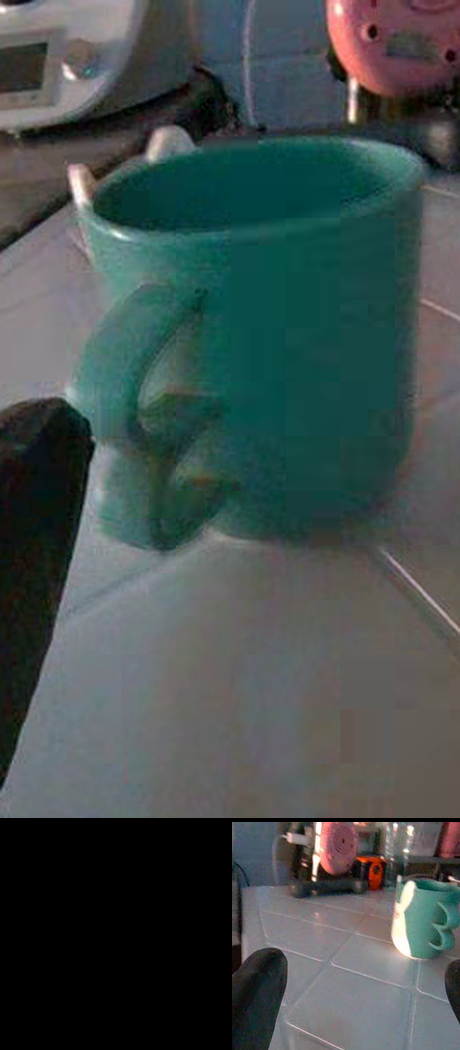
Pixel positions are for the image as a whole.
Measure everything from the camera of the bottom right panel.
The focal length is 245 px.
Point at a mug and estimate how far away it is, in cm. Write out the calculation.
Location: (422, 917)
Opposite edges: (393, 915), (459, 922)
Span in the image = √((459 − 393)² + (922 − 915)²) = 66 px
Physical span ≈ 8.4 cm
Distance from the camera = focal length × physical span ÷ span in the image = 245 × 8.4 ÷ 66 = 31.2 cm
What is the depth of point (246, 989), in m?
0.069
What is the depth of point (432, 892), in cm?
28.1
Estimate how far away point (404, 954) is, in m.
0.333
